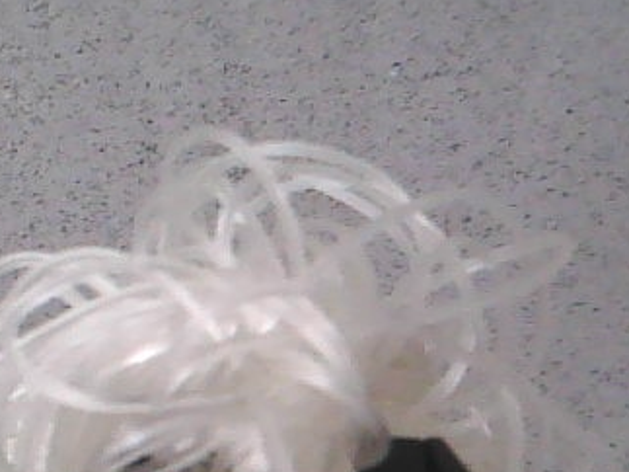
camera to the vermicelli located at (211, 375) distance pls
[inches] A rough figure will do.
5 inches or so.
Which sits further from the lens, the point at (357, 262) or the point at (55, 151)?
The point at (55, 151) lies farther out.
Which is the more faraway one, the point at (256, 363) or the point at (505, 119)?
It's the point at (505, 119).
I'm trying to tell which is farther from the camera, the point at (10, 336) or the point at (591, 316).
The point at (591, 316) is the farther one.
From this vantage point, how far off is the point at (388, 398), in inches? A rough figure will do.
Somewhere near 5 inches.
